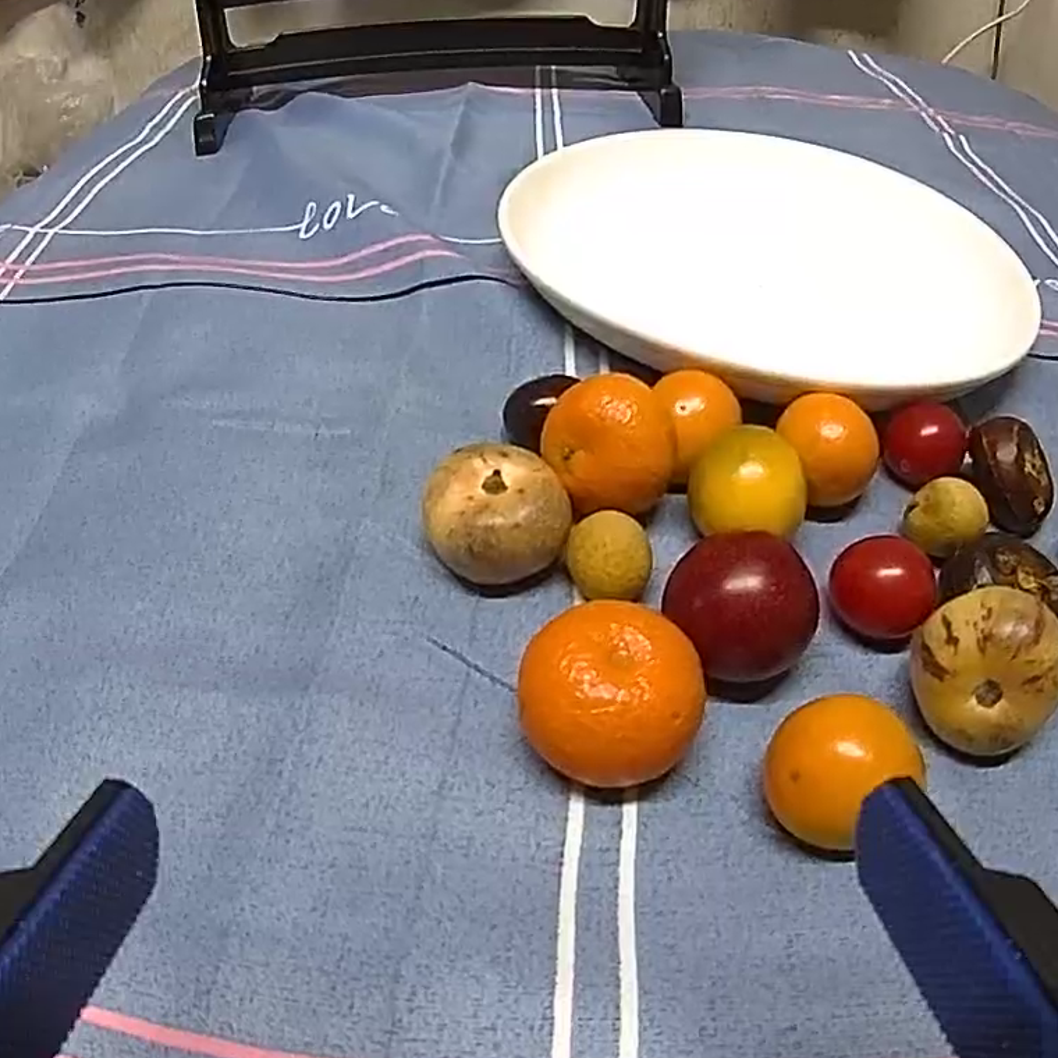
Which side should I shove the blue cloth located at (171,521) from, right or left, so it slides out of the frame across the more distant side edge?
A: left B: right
A
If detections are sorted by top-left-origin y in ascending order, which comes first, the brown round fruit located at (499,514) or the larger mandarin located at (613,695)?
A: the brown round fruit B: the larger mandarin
A
